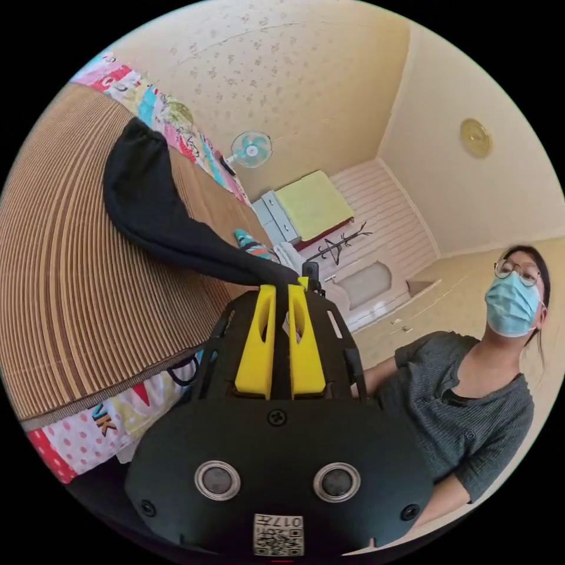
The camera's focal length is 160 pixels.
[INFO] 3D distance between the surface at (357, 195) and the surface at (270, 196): 5.8 feet.
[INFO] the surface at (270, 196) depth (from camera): 8.3 feet.
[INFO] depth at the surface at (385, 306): 9.5 feet.
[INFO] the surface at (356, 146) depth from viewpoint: 7.3 feet.
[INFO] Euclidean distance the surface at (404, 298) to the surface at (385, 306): 1.5 feet.
